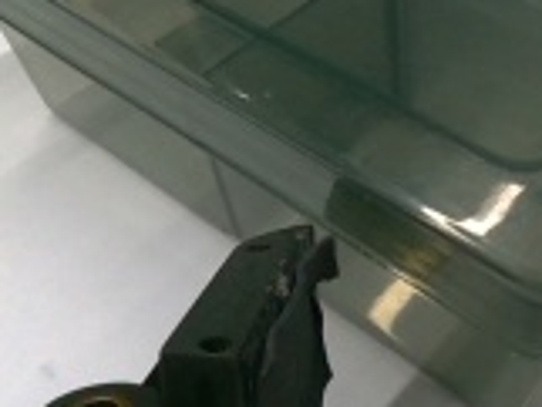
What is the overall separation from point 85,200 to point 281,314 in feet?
0.29

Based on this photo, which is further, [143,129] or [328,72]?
[143,129]

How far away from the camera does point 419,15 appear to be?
11.8 cm

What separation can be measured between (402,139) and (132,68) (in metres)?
0.05

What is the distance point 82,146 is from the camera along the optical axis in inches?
6.85

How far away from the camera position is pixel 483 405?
0.371 feet

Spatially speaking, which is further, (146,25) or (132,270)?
(132,270)

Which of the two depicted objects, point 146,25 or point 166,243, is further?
point 166,243

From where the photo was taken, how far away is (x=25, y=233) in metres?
0.16

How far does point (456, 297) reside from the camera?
0.09m

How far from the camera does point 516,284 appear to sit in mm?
82

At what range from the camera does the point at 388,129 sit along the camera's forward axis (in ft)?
0.33

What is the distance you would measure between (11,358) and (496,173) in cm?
9.4

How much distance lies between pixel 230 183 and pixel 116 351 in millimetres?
39

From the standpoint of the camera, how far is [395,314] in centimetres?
11.7

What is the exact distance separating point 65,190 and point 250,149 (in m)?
0.07

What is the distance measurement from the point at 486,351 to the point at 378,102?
0.128 ft

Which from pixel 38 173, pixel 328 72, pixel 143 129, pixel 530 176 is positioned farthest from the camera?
pixel 38 173

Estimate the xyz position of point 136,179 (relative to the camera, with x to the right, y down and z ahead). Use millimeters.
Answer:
(-27, -4, 165)

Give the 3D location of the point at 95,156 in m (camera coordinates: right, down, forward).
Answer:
(-0.036, -0.010, 0.171)

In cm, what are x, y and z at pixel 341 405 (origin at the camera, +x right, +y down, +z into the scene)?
(1.2, 3.4, 12.3)

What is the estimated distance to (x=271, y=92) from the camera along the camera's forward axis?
110 millimetres

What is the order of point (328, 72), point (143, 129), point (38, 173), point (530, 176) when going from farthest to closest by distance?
1. point (38, 173)
2. point (143, 129)
3. point (328, 72)
4. point (530, 176)
